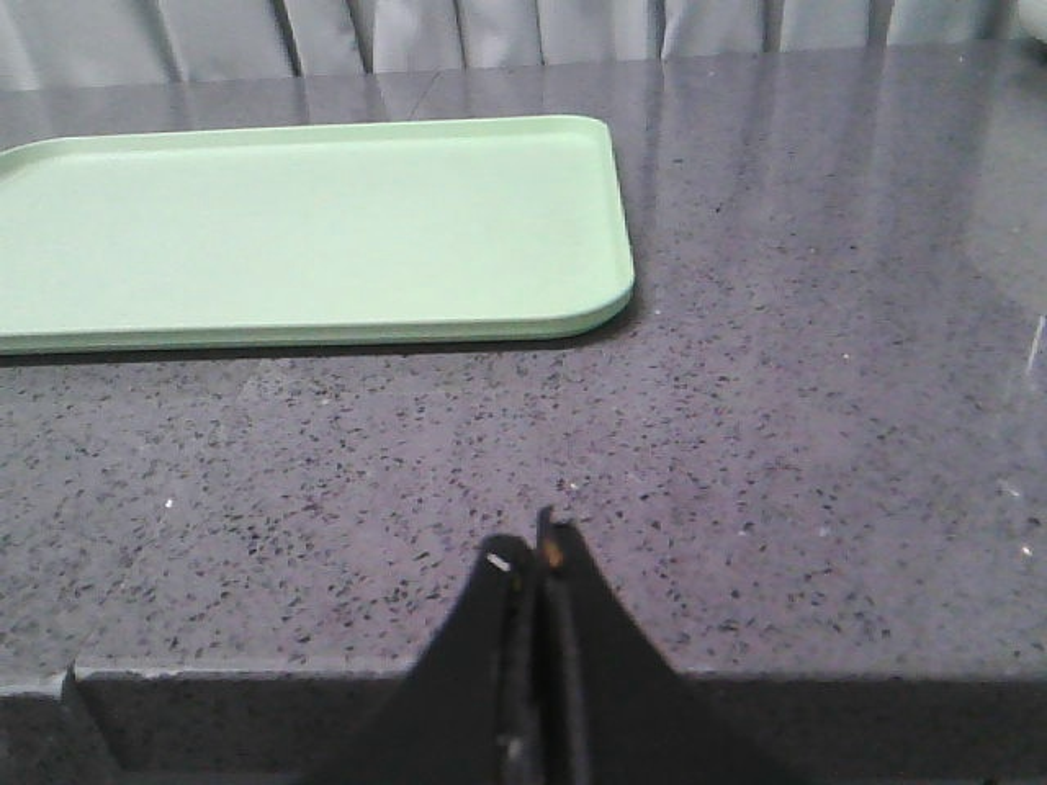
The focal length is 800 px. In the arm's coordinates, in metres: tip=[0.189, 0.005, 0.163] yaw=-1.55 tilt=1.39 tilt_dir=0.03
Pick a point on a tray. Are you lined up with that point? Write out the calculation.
Tray: pixel (449, 229)
Where the gripper would land if lowered straight down: below the picture
Offset right in the picture ≈ -0.040 m
Offset up in the picture ≈ 0.283 m
Picture right, in the arm's axes = (cos(yaw), sin(yaw)) = (cos(-1.55), sin(-1.55)) = (0.021, -1.000)
Picture up, in the arm's axes = (-sin(yaw), cos(yaw)) = (1.000, 0.021)
Move = offset right · picture right + offset up · picture up = -0.040 · (0.021, -1.000) + 0.283 · (1.000, 0.021) = (0.282, 0.046) m
Goal = tip + move = (0.189, 0.005) + (0.282, 0.046) = (0.471, 0.051) m
Distance to move = √(0.282² + 0.046²) = 0.286 m
Lined up (within 0.02 m)? 0.286 ≥ 0.02, so no
